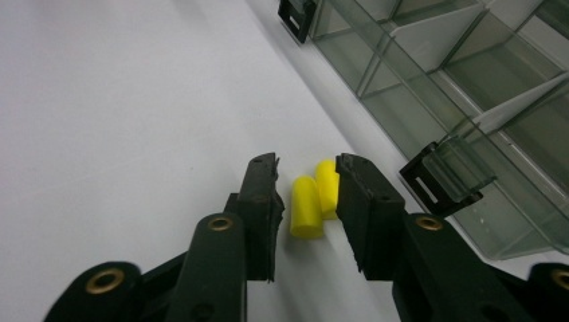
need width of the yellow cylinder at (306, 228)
11mm
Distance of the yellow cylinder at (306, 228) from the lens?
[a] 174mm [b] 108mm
b
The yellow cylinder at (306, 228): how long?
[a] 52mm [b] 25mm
b
